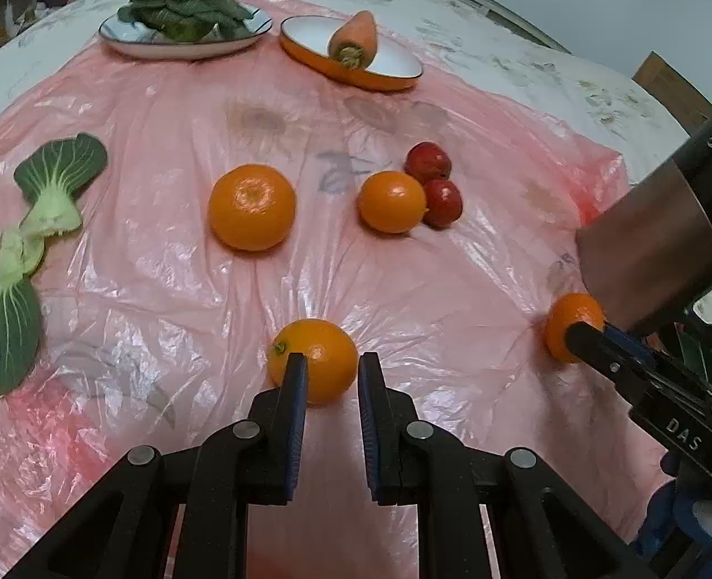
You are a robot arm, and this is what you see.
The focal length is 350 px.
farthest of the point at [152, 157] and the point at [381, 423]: the point at [152, 157]
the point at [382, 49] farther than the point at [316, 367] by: 234 mm
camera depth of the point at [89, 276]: 126 mm
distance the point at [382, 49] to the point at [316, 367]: 410 mm
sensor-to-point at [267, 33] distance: 299 mm
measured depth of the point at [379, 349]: 170 mm
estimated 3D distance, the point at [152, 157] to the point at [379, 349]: 168 mm
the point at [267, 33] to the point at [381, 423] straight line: 399 mm
